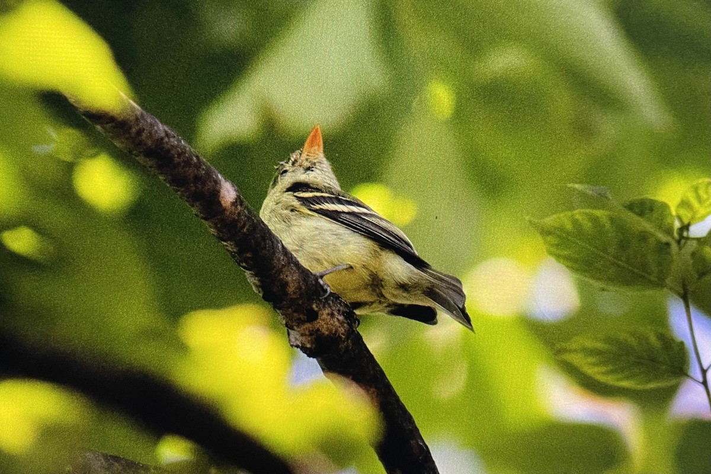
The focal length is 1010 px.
the small flycatcher bird at column 353, row 244 camera range:
46 cm.
camera depth of the green leaf at column 607, row 248:
44 cm.
distance between the green leaf at column 607, row 248 and the small flycatcher bird at column 353, row 244:
11 cm.
spatial distance point column 573, row 253 to point column 16, row 22:
26 cm.
point column 16, row 22 z-depth:
42 cm.
point column 394, row 403 depth value:
45 cm.
point column 420, row 25 depth from viewpoint:
47 cm.
depth reading for point column 573, row 253:
45 cm.
